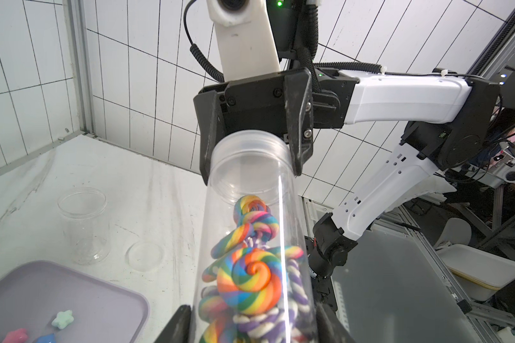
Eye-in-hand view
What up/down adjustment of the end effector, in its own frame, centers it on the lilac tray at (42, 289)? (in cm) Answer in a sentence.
Go 18.8 cm down.
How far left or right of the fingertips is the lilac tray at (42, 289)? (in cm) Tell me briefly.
32.4 cm to the left or so.
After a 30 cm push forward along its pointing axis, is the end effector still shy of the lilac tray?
No.
